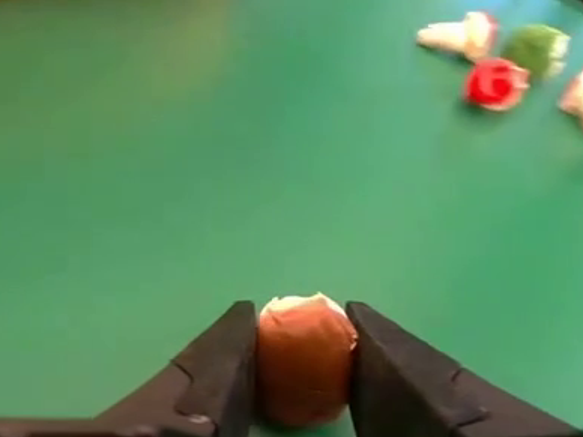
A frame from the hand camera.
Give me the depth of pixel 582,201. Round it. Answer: 0.22 metres
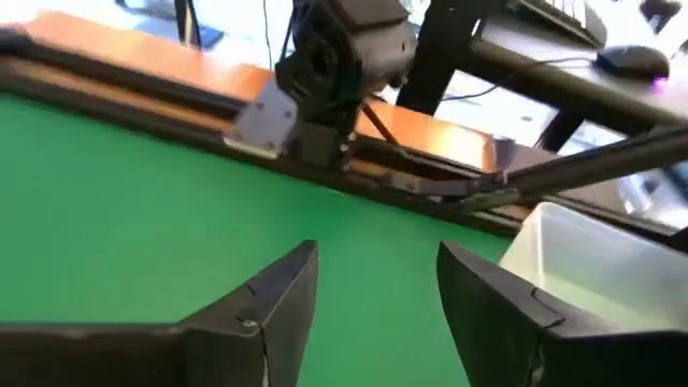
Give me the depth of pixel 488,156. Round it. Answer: 0.42 metres
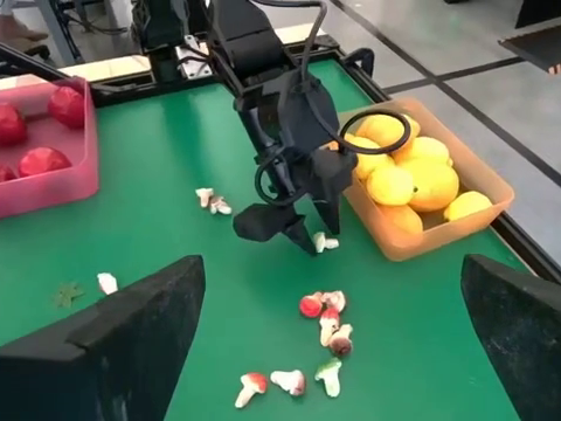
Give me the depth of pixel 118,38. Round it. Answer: 2.65 metres
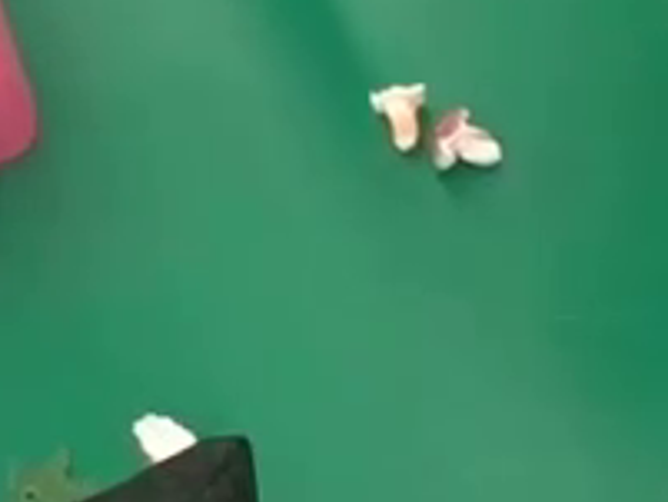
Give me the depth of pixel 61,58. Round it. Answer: 0.57 metres
